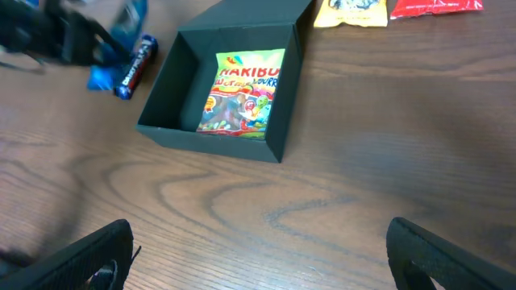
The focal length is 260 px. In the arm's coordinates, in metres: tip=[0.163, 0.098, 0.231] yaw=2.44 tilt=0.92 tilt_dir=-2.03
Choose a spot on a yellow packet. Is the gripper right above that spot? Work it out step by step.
Yellow packet: at (363, 13)
Going straight down, the gripper lands at: (318, 261)
Gap right in the image: about 0.107 m
Gap up in the image: about 0.356 m
Image right, in the arm's axes = (cos(yaw), sin(yaw)) = (cos(2.44), sin(2.44)) = (-0.764, 0.645)
Image up, in the arm's axes = (-sin(yaw), cos(yaw)) = (-0.645, -0.764)
Move = gap right * image right + gap up * image up = 0.107 * (-0.764, 0.645) + 0.356 * (-0.645, -0.764) = (-0.311, -0.203) m
Target = tip + move = (0.163, 0.098) + (-0.311, -0.203) = (-0.148, -0.105) m
Length of the move = sqrt((-0.311)^2 + (-0.203)^2) = 0.371 m
Lined up (within 0.02 m)? 0.371 >= 0.02, so no
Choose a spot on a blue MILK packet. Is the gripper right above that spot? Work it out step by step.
Blue MILK packet: at (126, 28)
Going straight down, the gripper lands at: (318, 261)
Gap right in the image: about -0.235 m
Gap up in the image: about 0.311 m
Image right, in the arm's axes = (cos(yaw), sin(yaw)) = (cos(2.44), sin(2.44)) = (-0.764, 0.645)
Image up, in the arm's axes = (-sin(yaw), cos(yaw)) = (-0.645, -0.764)
Move = gap right * image right + gap up * image up = -0.235 * (-0.764, 0.645) + 0.311 * (-0.645, -0.764) = (-0.021, -0.389) m
Target = tip + move = (0.163, 0.098) + (-0.021, -0.389) = (0.142, -0.291) m
Length of the move = sqrt((-0.021)^2 + (-0.389)^2) = 0.390 m
Lined up (within 0.02 m)? 0.390 >= 0.02, so no
